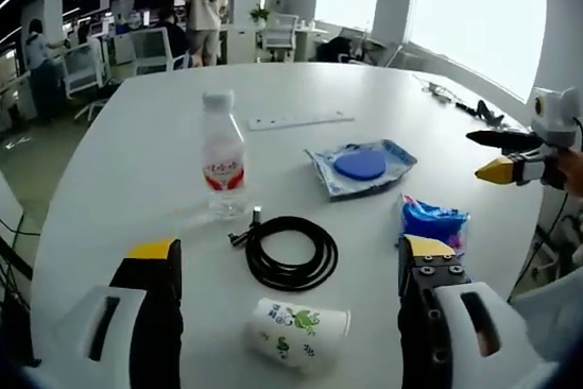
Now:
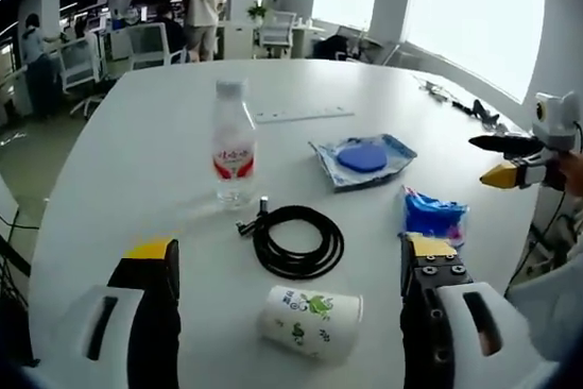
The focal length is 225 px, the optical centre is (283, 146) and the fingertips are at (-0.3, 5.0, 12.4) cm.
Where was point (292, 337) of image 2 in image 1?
[277, 350]
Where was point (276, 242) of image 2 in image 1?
[268, 254]
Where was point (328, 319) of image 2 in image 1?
[314, 334]
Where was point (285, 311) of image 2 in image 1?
[270, 325]
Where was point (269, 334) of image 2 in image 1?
[255, 346]
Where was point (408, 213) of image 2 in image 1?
[406, 222]
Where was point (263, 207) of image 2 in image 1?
[256, 218]
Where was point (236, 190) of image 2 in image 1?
[228, 201]
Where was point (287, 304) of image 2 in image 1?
[272, 318]
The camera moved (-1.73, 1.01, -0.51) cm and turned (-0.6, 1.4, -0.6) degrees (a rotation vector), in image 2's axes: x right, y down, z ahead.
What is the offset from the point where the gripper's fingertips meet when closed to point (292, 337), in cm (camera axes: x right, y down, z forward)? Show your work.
Same point in image 1: (277, 350)
Lens distortion: too large to triangulate
Depth by eye ≈ 13.4 cm
Right of the camera ≈ 0.7 cm
Down from the camera ≈ 15.6 cm
From the fingertips = (right, down, depth) - fingertips = (0.7, 15.6, 13.4) - (-0.3, 5.0, 12.4) = (1.0, 10.6, 1.0) cm
Between the fingers? no
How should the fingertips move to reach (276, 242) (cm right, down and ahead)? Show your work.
Same point in image 1: (268, 254)
Lens distortion: small
With the camera's turn undone = (268, 254) rotated by (0.6, -1.4, 0.6) degrees = (261, 251)
Shift in x = 261 - 276 = -15 px
Pixels from centre = 261 - 283 = -22 px
Depth = (focal length · move right - pixels from centre · move ahead) / shift = (225 · (-1.73) - (-22) · (-0.51)) / (-15) = (-389.25 - 11.22) / (-15) = -400.47 / (-15) = 26.7 cm
Right of the camera ≈ -0.9 cm
Down from the camera ≈ 12.2 cm
From the fingertips = (right, down, depth) - fingertips = (-0.9, 12.2, 26.7) - (-0.3, 5.0, 12.4) = (-0.6, 7.2, 14.3) cm
Between the fingers? no
